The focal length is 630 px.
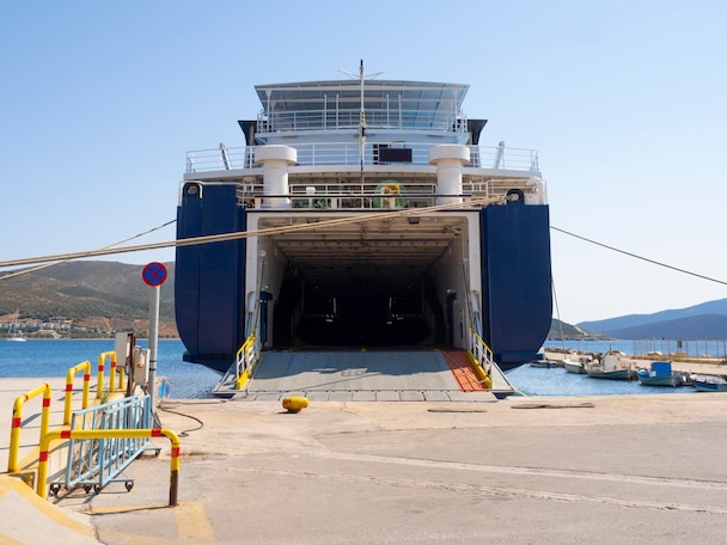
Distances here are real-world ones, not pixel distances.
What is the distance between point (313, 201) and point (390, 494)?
1118 centimetres

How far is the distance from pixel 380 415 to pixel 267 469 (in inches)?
174

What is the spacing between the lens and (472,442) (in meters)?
8.32

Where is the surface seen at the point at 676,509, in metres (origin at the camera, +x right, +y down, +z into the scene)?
(2.46, 1.87, 4.99)

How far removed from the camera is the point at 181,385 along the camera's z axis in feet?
153

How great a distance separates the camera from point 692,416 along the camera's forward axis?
35.8 feet

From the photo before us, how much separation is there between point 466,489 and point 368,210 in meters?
9.90

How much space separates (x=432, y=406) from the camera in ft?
39.3

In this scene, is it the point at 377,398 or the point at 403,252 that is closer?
the point at 377,398

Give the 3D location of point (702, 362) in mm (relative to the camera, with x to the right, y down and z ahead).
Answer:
(31101, 8276, 58153)

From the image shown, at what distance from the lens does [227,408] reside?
11.8 metres

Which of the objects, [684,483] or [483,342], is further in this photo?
[483,342]

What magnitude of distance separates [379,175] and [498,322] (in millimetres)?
6044

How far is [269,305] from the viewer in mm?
17886

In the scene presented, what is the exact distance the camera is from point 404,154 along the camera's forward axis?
19.8m

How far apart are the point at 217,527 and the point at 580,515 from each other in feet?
8.96

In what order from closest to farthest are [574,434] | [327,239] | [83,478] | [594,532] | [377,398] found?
1. [594,532]
2. [83,478]
3. [574,434]
4. [377,398]
5. [327,239]

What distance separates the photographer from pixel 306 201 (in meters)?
16.3

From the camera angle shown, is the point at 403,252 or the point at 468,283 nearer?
the point at 468,283

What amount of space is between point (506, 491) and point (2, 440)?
512 cm

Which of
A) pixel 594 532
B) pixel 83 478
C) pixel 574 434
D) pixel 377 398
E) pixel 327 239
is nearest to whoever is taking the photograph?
pixel 594 532

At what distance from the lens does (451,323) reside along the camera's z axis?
20255mm

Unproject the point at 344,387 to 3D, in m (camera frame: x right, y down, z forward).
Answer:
(-0.40, 2.48, 13.63)
